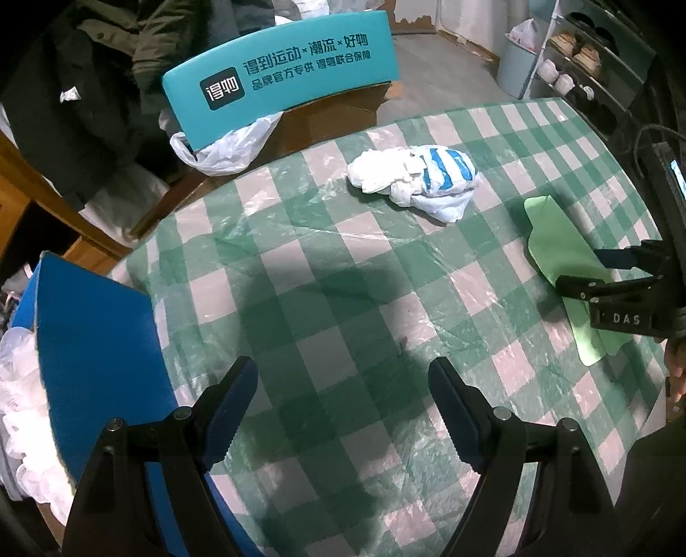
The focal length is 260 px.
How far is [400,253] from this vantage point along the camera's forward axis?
18.7cm

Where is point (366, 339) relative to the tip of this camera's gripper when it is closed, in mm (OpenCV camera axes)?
(17, -1, 39)

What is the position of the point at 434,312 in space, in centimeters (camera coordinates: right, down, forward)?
(6.5, 1.7, 17.5)

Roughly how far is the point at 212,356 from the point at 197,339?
0.02 meters

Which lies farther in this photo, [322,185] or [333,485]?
[322,185]

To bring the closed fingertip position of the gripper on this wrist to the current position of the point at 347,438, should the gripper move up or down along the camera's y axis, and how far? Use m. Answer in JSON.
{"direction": "down", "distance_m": 0.060}

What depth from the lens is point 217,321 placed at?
16.5 cm

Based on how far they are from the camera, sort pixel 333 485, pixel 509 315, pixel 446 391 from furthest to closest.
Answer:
1. pixel 509 315
2. pixel 333 485
3. pixel 446 391

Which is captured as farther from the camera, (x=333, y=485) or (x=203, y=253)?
(x=203, y=253)

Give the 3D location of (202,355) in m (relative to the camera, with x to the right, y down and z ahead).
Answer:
(-0.093, 0.044, 0.154)

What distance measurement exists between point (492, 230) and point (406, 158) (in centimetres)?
9.7

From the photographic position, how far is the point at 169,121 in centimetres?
32.7

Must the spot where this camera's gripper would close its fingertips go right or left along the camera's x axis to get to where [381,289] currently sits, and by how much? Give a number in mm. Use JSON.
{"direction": "right", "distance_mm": 28}

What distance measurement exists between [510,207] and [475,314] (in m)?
0.11

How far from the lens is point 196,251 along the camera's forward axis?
179 mm

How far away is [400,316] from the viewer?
174 millimetres

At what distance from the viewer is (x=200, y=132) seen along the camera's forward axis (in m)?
0.28

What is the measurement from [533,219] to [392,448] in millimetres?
228

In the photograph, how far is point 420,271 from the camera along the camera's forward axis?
0.600 ft

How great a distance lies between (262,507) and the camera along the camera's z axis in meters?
0.12

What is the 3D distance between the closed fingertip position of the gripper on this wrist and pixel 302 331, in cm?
4.7

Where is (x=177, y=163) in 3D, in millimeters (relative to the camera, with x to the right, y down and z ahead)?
(-454, -346, 562)

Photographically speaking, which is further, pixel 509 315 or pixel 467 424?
pixel 509 315

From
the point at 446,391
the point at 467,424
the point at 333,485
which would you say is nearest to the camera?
the point at 467,424

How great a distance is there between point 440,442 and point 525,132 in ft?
1.08

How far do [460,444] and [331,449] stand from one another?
10.1 centimetres

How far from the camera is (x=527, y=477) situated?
123mm
